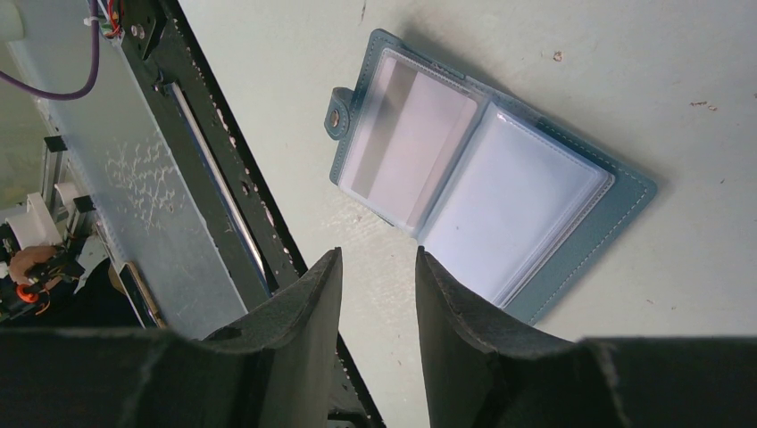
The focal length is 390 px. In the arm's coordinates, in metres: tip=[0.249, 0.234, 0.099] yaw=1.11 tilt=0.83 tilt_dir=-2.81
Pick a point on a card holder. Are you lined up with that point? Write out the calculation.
Card holder: at (513, 200)
Spot straight below the gripper: (466, 207)
Gap right in the image: about 0.025 m
Gap up in the image: about 0.009 m
Image right, in the arm's axes = (cos(yaw), sin(yaw)) = (cos(1.11), sin(1.11)) = (0.445, 0.896)
Image up, in the arm's axes = (-sin(yaw), cos(yaw)) = (-0.896, 0.445)
Move = gap right * image right + gap up * image up = 0.025 * (0.445, 0.896) + 0.009 * (-0.896, 0.445) = (0.003, 0.026) m
Goal = tip + move = (0.249, 0.234) + (0.003, 0.026) = (0.252, 0.260) m
Distance to move = sqrt(0.003^2 + 0.026^2) = 0.026 m
Lined up (within 0.02 m)? 0.026 >= 0.02, so no
